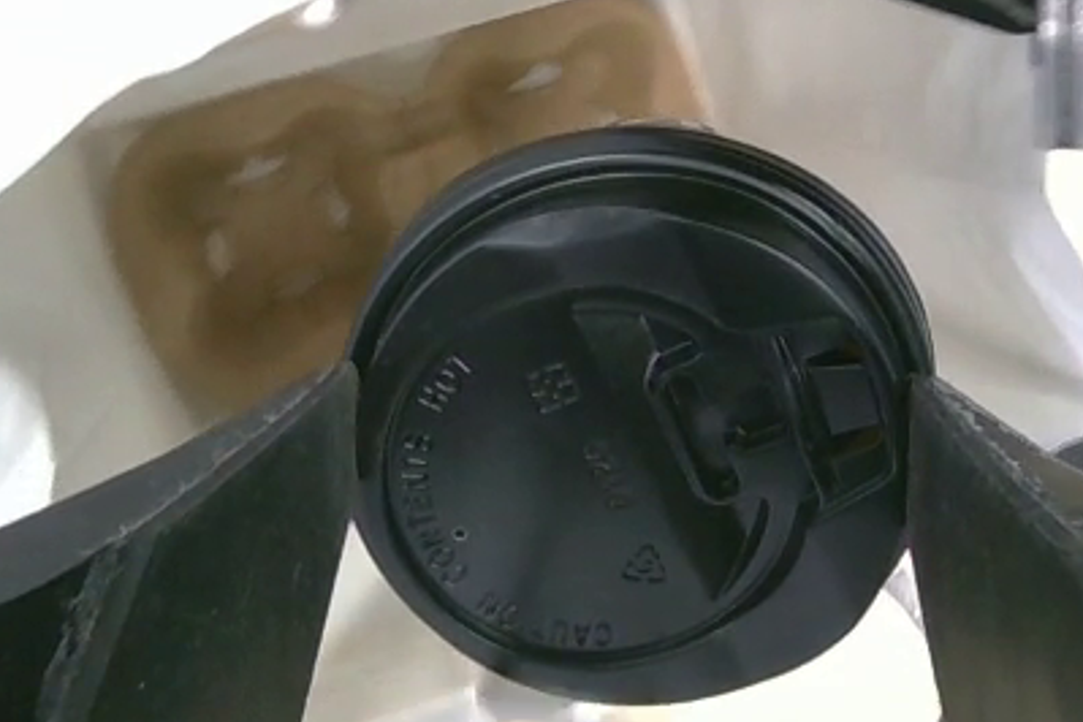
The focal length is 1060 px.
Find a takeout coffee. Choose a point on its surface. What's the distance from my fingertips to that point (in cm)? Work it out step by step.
Where the fingertips would meet: at (629, 392), depth ≈ 14.8 cm
Takeout coffee: at (639, 468), depth ≈ 15.0 cm
Forward = object depth - fingertip depth = 15.0 - 14.8 = 0.2 cm
Right of the fingertips ≈ 0.1 cm
Down from the fingertips ≈ 1.1 cm
Straight-line distance = √(forward² + right² + down²) = √(0.2² + 0.1² + 1.1²) = 1.1 cm
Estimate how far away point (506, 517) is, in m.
0.15
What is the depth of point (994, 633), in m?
0.10
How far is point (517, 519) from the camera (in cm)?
15.2
